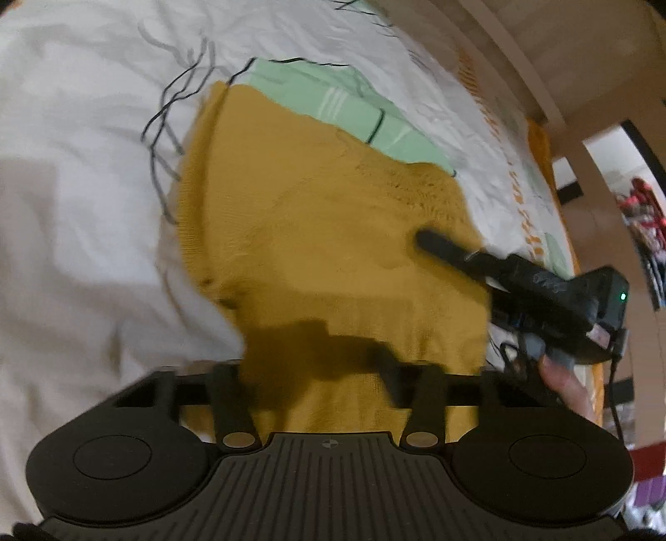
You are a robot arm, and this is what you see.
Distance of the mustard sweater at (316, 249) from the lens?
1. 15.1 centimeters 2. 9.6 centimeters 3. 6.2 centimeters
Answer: 1.
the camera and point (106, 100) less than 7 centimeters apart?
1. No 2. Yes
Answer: 1.
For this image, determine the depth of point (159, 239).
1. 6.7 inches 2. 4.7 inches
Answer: 2.
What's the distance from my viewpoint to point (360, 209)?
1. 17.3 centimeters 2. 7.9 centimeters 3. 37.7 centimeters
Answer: 1.
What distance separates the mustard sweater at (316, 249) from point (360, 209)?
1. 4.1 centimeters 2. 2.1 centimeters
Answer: 1.
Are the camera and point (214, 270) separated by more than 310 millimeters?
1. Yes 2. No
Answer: 2.
